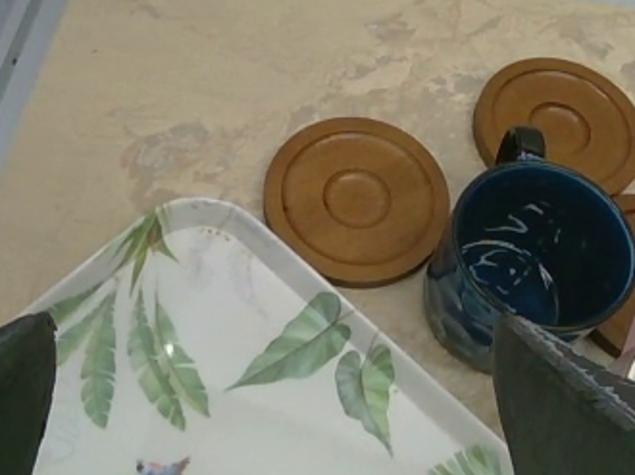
Query: Suppose a sheet of paper hides the photo's left half. Would most of the navy cup be hidden?
Result: no
Query: Splitting the image down the middle and listing items per half, on which half's list, right or left, does the navy cup appear?
Result: right
